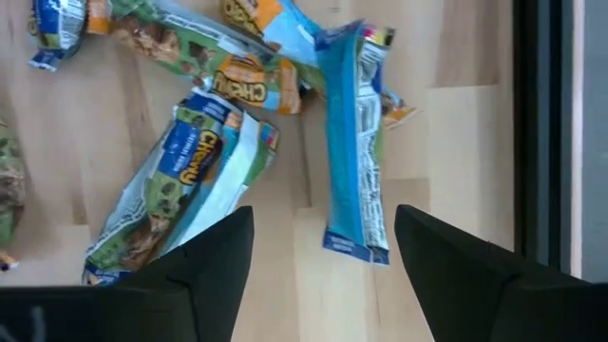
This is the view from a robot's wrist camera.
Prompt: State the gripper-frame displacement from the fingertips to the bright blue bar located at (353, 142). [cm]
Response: right by 1.4, up by 1.6, forward by 4.5

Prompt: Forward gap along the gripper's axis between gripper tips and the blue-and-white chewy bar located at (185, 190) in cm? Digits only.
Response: 6.3

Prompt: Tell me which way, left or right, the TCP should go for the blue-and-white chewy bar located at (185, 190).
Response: left

